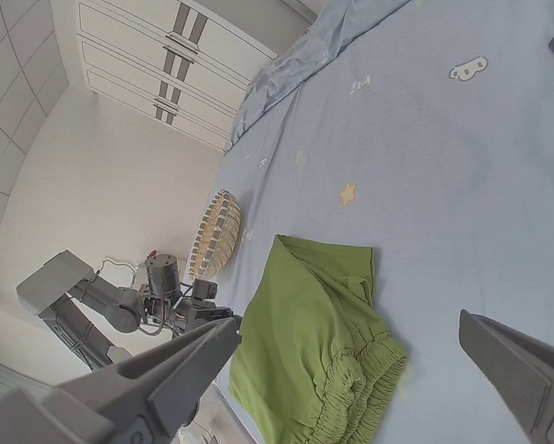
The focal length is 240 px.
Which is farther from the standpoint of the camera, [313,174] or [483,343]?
[313,174]

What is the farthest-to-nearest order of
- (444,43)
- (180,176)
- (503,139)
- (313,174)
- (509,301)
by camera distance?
(180,176) → (313,174) → (444,43) → (503,139) → (509,301)

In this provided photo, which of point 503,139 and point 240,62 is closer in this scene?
point 503,139

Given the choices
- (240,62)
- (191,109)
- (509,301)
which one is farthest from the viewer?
(191,109)

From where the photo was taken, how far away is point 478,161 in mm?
169

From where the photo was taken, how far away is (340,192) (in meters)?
0.346

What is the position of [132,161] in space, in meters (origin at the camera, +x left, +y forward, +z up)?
(1.699, 2.626, 0.654)

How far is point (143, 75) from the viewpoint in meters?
1.724

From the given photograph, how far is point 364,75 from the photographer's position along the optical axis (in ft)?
1.310

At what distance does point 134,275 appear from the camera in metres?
3.206

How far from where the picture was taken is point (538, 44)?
112 mm

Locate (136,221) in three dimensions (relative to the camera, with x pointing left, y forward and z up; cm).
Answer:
(180.9, 298.9, -1.2)

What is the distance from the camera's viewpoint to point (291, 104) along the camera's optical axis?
70.8cm

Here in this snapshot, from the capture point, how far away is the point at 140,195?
284.9 cm

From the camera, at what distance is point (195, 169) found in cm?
287.8

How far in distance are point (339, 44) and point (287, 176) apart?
39.4 cm

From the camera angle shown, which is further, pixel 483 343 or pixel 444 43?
pixel 444 43

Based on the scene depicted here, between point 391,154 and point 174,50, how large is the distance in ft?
5.800

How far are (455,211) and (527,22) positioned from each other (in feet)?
0.878

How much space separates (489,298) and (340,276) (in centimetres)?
15.9

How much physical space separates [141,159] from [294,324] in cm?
297.8

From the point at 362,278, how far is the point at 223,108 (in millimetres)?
2016

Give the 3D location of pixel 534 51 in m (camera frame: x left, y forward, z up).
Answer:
(-0.259, 0.117, 0.183)
